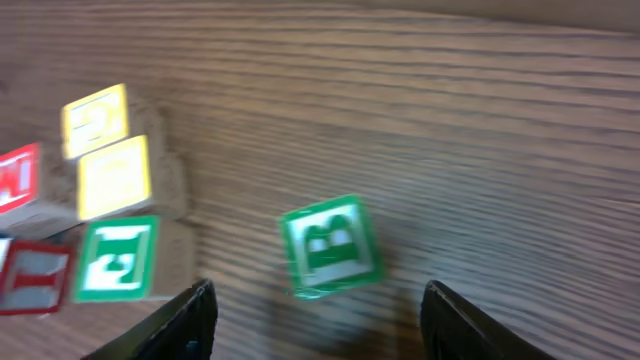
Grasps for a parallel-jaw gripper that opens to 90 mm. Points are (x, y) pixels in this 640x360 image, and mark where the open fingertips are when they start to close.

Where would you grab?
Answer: [[273, 269], [402, 237]]

